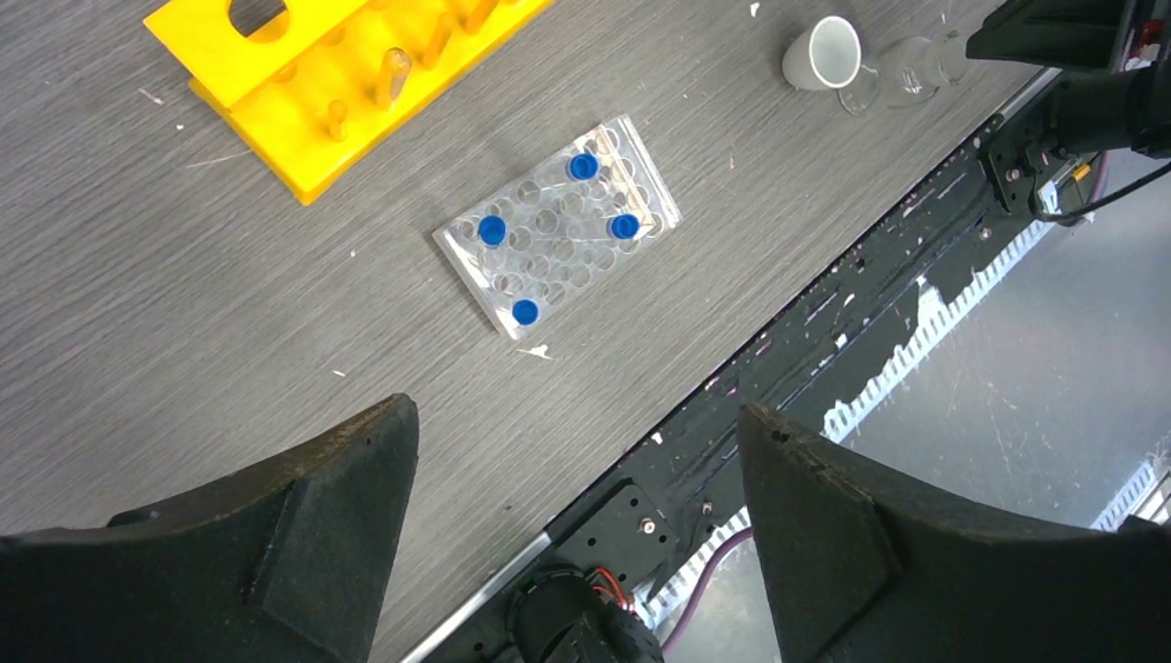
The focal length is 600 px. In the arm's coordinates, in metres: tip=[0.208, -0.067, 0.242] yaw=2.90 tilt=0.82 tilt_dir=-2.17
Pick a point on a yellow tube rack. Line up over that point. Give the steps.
Yellow tube rack: at (315, 83)
Going straight down, the gripper lands at: (447, 323)
Error right in the picture ≈ -0.067 m
Error up in the picture ≈ 0.129 m
Picture right, in the arm's axes = (cos(yaw), sin(yaw)) = (cos(2.90), sin(2.90)) = (-0.971, 0.239)
Picture up, in the arm's axes = (-sin(yaw), cos(yaw)) = (-0.239, -0.971)
Move = error right × picture right + error up × picture up = -0.067 × (-0.971, 0.239) + 0.129 × (-0.239, -0.971) = (0.034, -0.141) m
New position = tip + move = (0.208, -0.067) + (0.034, -0.141) = (0.242, -0.208) m
Length of the move = √(0.034² + (-0.141)²) = 0.145 m
Lined up before moving (within 0.02 m)? 0.145 ≥ 0.02, so no
